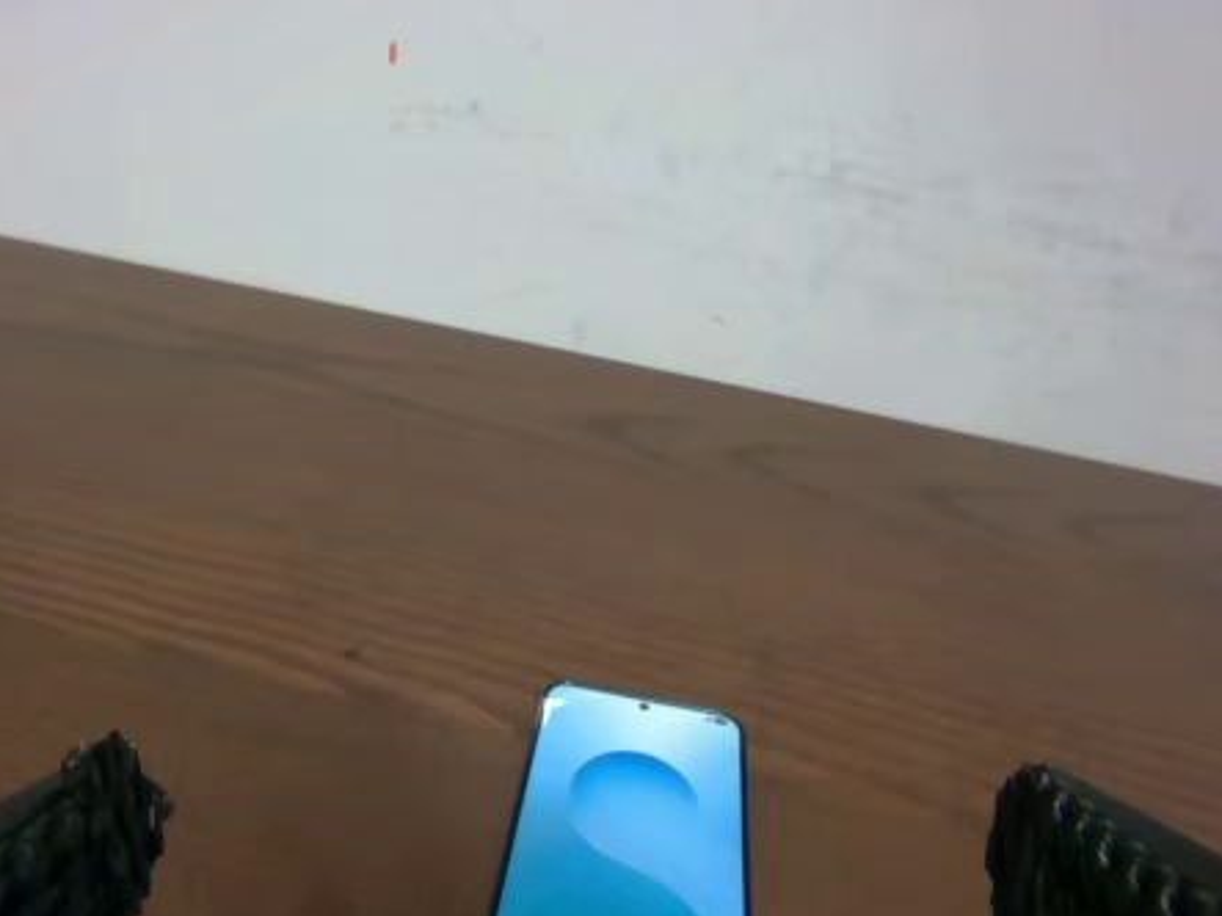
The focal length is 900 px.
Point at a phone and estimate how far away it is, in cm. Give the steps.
Pixel: (624, 887)
Edges: (508, 838), (746, 838)
Size in pixels = 746 - 508 = 238 px
True size ≈ 7.7 cm
Depth = focal length * true size / size in pixels = 900 * 7.7 / 238 = 29.1 cm
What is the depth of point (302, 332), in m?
0.588
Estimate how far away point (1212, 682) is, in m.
0.417
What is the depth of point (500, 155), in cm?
57.6
